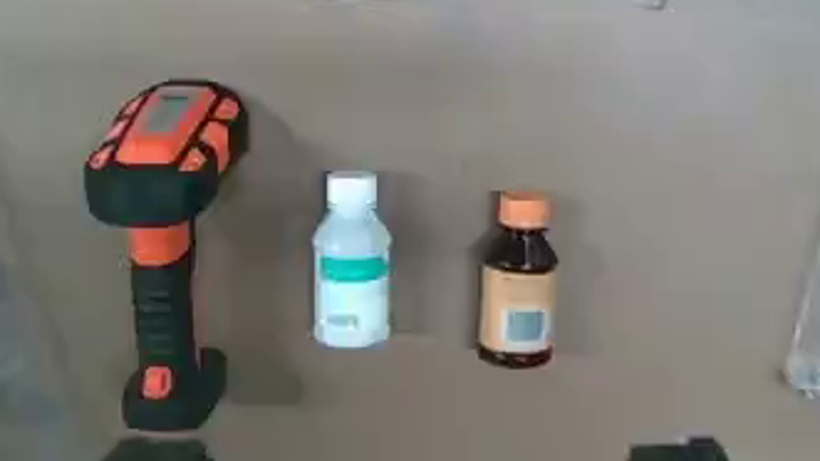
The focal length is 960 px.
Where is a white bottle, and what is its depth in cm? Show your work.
Position in the image: (353, 244)
Endpoints: (351, 172), (351, 348)
Span in the image = 348 − 172 = 176 px
True span ≈ 10.2 cm
Depth = focal length × true span ÷ span in the image = 960 × 10.2 ÷ 176 = 55.6 cm
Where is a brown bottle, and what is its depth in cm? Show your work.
Position in the image: (516, 268)
Endpoints: (513, 368), (523, 192)
Span in the image = √((523 − 513)² + (368 − 192)²) = 176 px
True span ≈ 10.3 cm
Depth = focal length × true span ÷ span in the image = 960 × 10.3 ÷ 176 = 56.2 cm
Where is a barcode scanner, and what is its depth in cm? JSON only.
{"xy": [169, 149], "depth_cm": 50.4}
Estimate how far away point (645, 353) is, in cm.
59.7
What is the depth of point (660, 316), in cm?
59.3
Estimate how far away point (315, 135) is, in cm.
58.1
